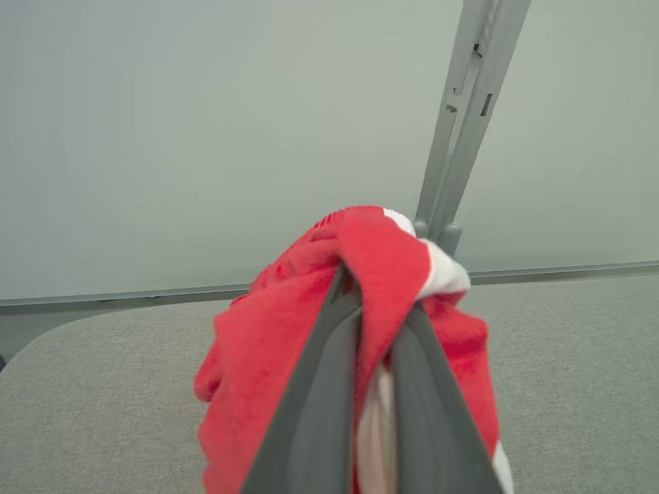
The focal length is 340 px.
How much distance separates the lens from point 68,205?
0.573m

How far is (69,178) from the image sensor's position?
538 mm

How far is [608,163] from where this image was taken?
0.561 metres

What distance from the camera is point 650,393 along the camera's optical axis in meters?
0.284

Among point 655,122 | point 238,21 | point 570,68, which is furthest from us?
point 655,122

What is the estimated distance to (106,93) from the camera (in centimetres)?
45.2

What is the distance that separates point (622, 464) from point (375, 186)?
47.1 cm

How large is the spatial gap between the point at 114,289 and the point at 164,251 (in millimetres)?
162

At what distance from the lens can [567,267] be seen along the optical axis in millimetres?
775

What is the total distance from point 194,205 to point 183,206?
1.8cm

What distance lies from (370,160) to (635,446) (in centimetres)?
47.0

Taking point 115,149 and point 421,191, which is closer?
point 115,149

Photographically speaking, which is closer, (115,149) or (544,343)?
(544,343)

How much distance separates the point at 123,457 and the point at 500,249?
71.3 centimetres

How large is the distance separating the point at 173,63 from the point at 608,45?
0.595 m

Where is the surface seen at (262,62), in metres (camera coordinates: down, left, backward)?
(-0.241, 0.087, -0.436)

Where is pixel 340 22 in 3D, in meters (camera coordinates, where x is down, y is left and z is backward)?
(-0.282, -0.014, -0.406)

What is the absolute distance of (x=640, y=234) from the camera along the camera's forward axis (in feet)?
2.325

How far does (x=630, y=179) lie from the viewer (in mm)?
590

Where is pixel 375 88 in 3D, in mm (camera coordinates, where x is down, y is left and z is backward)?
(-227, -65, -465)

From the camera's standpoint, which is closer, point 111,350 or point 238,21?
point 111,350

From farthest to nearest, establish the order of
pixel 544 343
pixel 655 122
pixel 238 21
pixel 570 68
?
pixel 655 122, pixel 570 68, pixel 238 21, pixel 544 343

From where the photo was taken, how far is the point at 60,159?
20.24 inches
